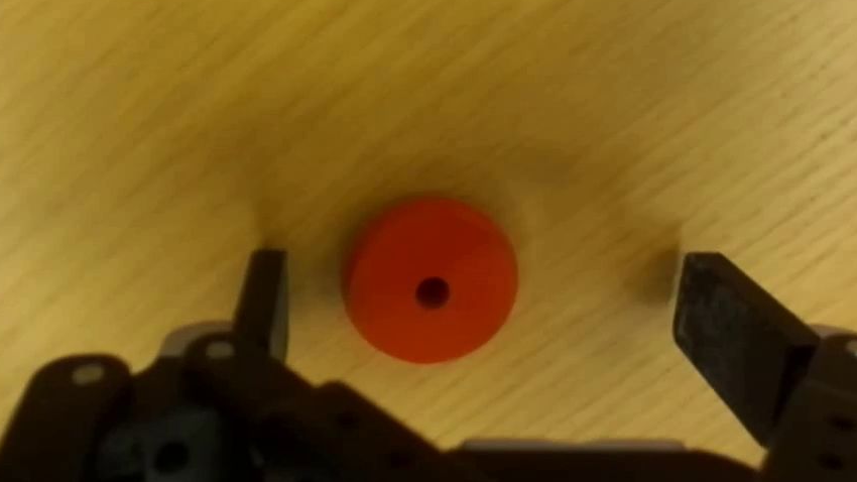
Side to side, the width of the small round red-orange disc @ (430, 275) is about 0.036 m.
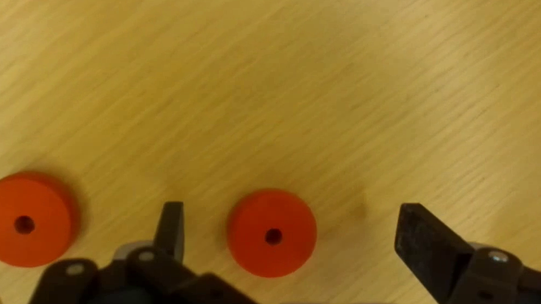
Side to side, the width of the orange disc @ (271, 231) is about 0.036 m.
